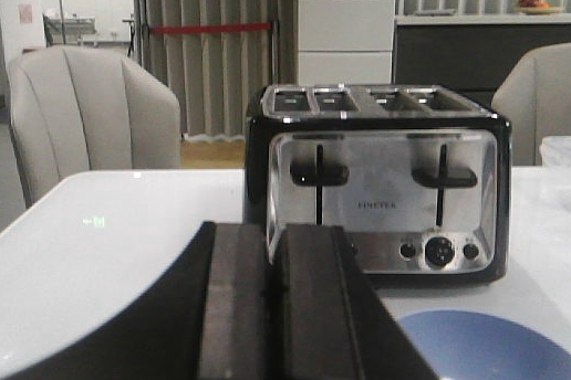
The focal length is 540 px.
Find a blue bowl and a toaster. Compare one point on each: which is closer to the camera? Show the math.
Blue bowl: at (499, 369), depth ≈ 38.9 cm
Toaster: at (383, 181), depth ≈ 51.2 cm
Compare the depths: 38.9 < 51.2
Answer: blue bowl
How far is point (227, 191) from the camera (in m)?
0.829
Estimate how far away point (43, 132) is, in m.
1.425
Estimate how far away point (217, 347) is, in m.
0.078
